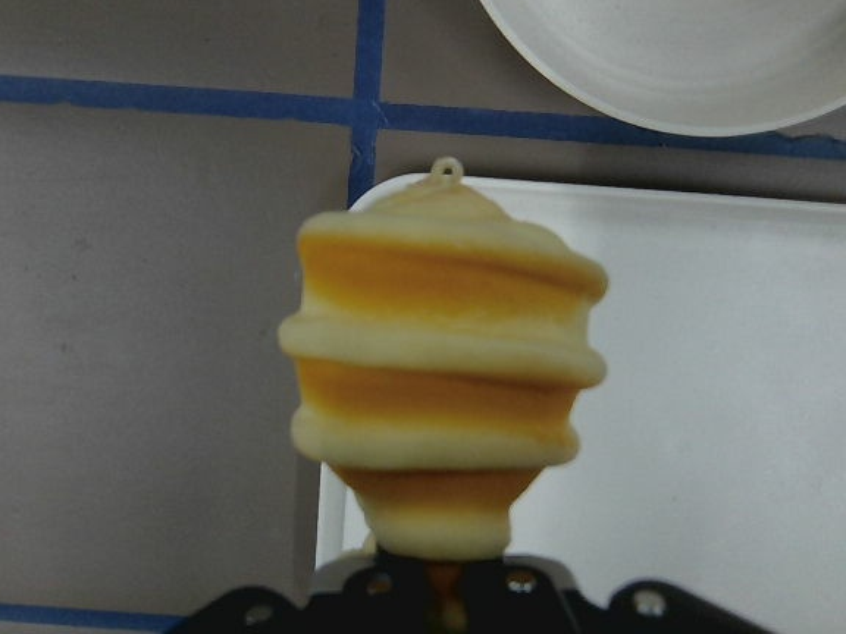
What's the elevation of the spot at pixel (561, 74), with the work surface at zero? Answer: 2.6 centimetres
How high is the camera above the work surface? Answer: 27.1 centimetres
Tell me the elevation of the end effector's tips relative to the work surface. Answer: 13.0 centimetres
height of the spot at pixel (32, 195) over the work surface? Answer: 0.0 centimetres
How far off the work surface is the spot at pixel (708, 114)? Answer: 2.2 centimetres
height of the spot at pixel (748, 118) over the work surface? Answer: 2.6 centimetres
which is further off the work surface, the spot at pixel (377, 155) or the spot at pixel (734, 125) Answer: the spot at pixel (734, 125)
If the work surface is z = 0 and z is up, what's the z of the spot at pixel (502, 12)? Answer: 2.7 centimetres
